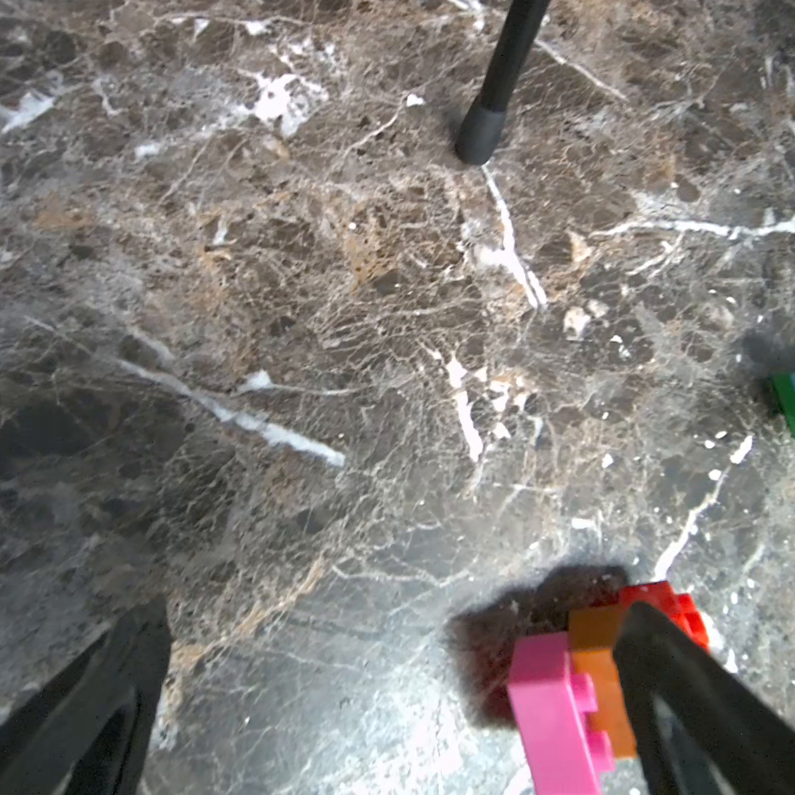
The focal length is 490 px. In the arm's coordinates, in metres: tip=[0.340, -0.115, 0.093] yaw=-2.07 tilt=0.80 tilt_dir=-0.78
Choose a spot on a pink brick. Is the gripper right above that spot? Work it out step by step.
Pink brick: at (569, 757)
Going straight down, the gripper lands at: (319, 573)
Error right in the image: about 0.072 m
Error up in the image: about -0.047 m
Image right, in the arm's axes = (cos(yaw), sin(yaw)) = (cos(-2.07), sin(-2.07)) = (-0.479, -0.878)
Image up, in the arm's axes = (-sin(yaw), cos(yaw)) = (0.878, -0.479)
Move = error right * image right + error up * image up = 0.072 * (-0.479, -0.878) + (-0.047) * (0.878, -0.479) = (-0.076, -0.041) m
Target = tip + move = (0.340, -0.115) + (-0.076, -0.041) = (0.264, -0.156) m
Length of the move = sqrt((-0.076)^2 + (-0.041)^2) = 0.086 m
Lined up (within 0.02 m)? 0.086 >= 0.02, so no
